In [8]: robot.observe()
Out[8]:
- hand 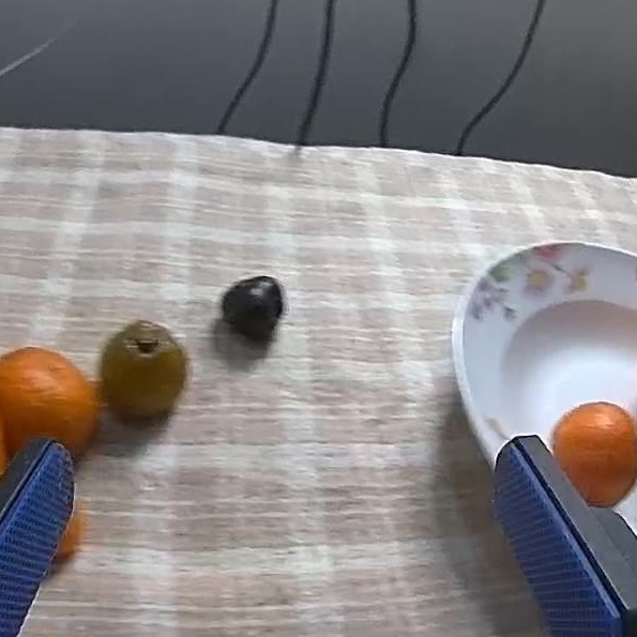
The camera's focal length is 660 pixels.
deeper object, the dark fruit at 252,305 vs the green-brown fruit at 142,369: dark fruit
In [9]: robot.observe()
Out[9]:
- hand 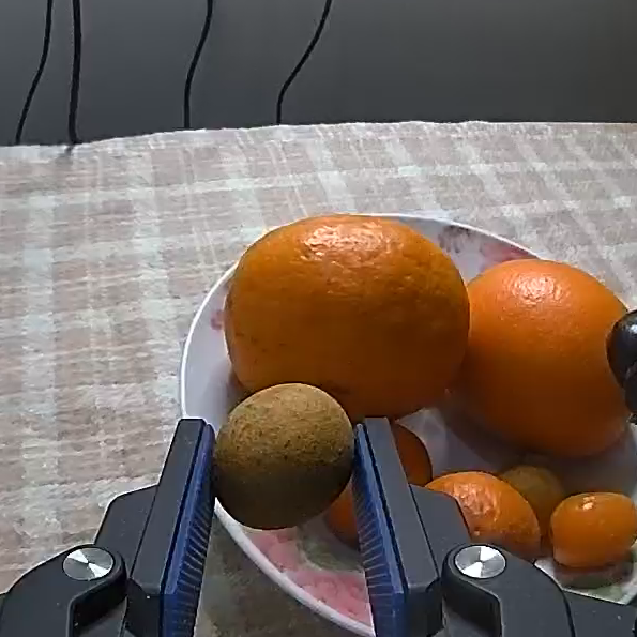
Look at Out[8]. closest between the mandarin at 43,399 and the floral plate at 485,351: mandarin
